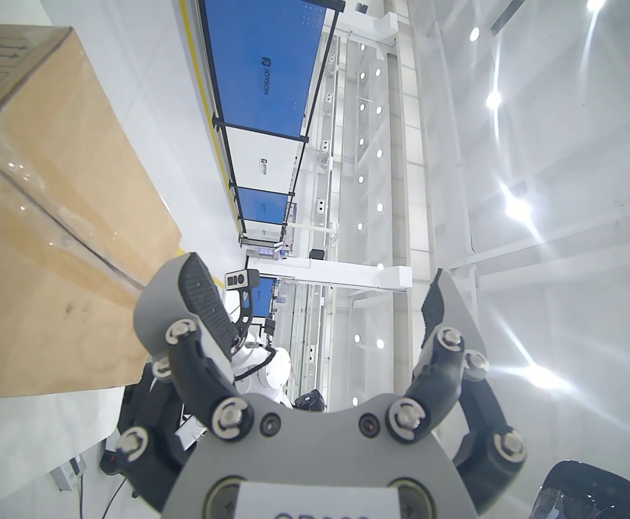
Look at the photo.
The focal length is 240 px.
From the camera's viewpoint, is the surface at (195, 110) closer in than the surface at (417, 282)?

yep

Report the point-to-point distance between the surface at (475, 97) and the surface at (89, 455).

1104 centimetres

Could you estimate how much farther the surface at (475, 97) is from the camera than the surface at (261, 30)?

555 centimetres

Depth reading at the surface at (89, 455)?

124 centimetres

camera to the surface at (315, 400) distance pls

187 centimetres

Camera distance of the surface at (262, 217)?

539 centimetres

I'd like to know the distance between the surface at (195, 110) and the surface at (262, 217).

324 centimetres

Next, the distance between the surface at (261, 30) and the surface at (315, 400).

307 centimetres

